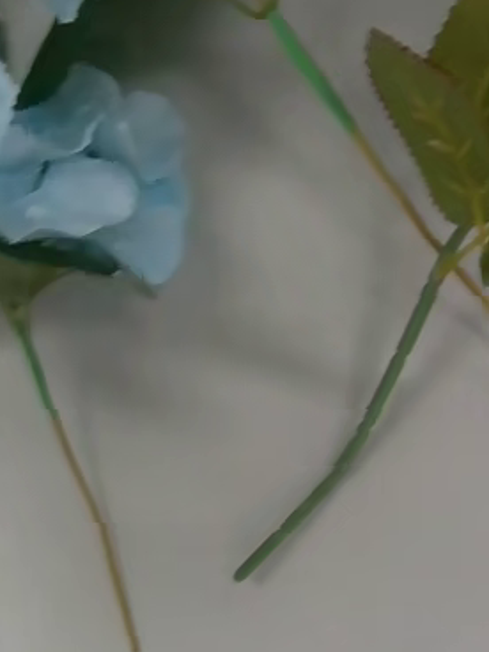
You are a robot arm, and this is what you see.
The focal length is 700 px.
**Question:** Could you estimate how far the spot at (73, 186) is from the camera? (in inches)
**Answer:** 9.6

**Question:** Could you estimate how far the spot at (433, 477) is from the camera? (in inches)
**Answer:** 10.6

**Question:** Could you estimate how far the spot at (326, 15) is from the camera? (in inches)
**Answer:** 10.3

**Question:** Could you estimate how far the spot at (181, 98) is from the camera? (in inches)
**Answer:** 11.3

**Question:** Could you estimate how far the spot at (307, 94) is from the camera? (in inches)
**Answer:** 10.6

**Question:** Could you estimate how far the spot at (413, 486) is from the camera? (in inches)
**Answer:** 10.8

